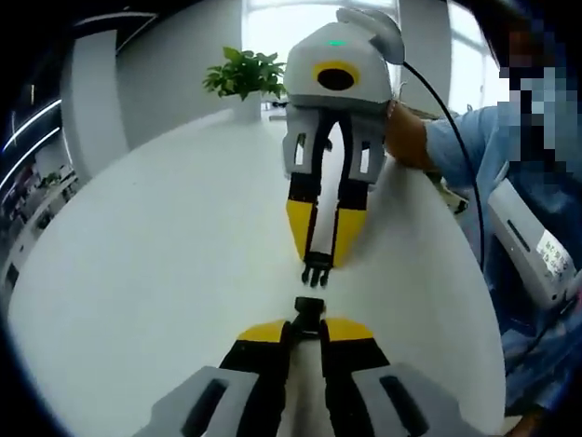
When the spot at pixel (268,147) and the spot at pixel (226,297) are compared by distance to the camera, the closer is the spot at pixel (226,297).
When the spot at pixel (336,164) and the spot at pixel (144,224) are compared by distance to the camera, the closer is the spot at pixel (144,224).
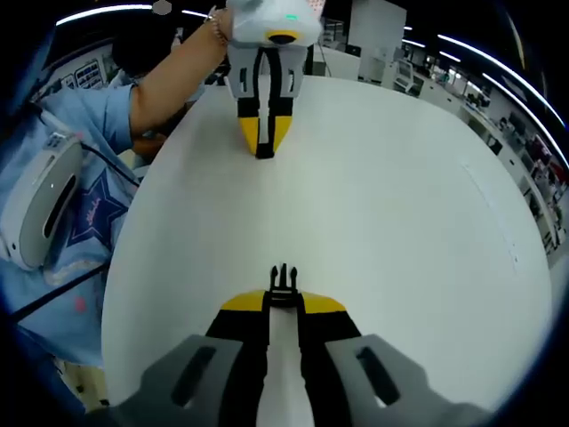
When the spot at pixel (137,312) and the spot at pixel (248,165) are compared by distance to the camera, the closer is the spot at pixel (137,312).
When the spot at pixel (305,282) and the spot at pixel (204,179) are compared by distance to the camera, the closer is the spot at pixel (305,282).
